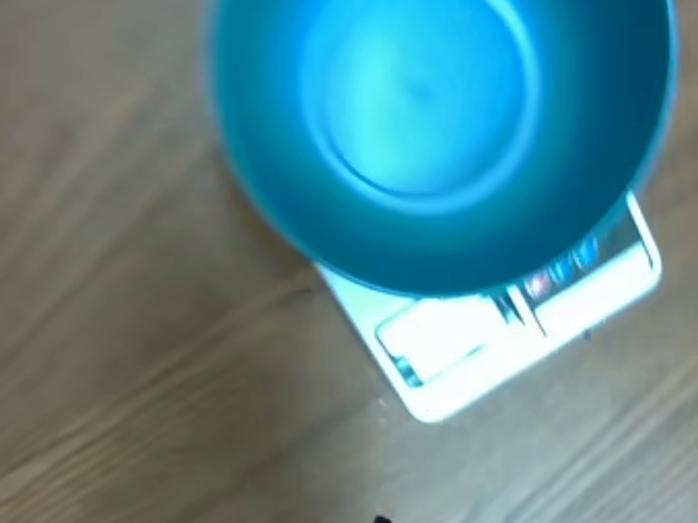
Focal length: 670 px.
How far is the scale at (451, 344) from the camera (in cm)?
35.6
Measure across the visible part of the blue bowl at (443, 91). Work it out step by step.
True size ≈ 16.3 cm
Edges: (223, 128), (664, 128)
Size in the image = 664 - 223 = 441 px
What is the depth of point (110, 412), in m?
0.350
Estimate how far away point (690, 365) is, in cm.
38.1
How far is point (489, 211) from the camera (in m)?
0.309
